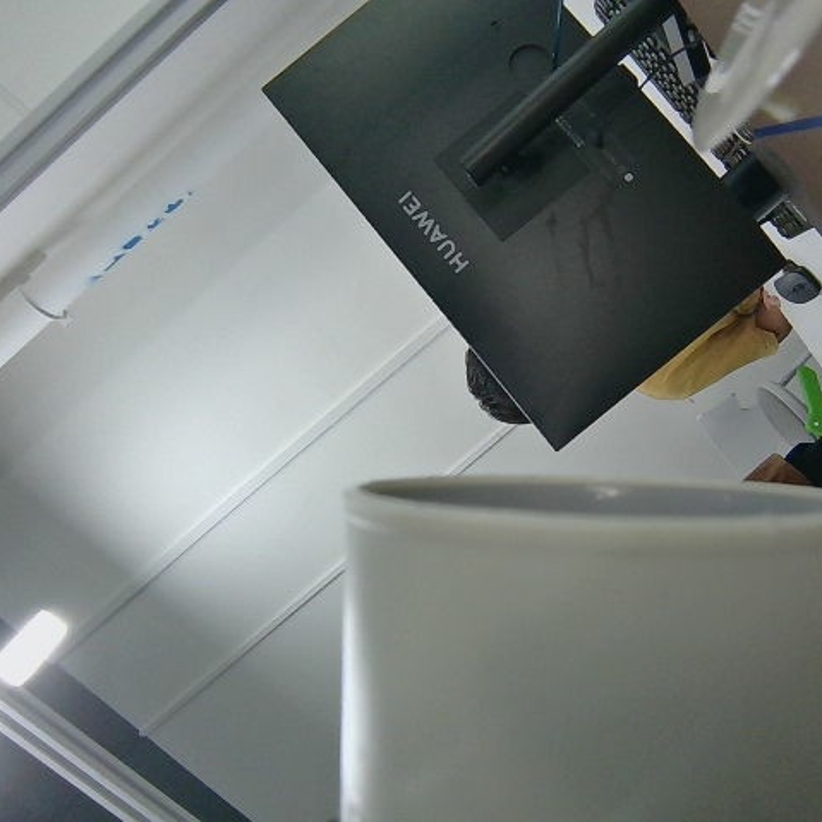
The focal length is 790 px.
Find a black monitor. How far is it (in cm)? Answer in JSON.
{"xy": [580, 265], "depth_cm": 84.2}
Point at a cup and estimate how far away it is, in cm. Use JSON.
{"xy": [574, 649], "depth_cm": 12.0}
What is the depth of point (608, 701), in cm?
11.9
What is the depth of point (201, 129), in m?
2.133
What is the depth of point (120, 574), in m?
2.760
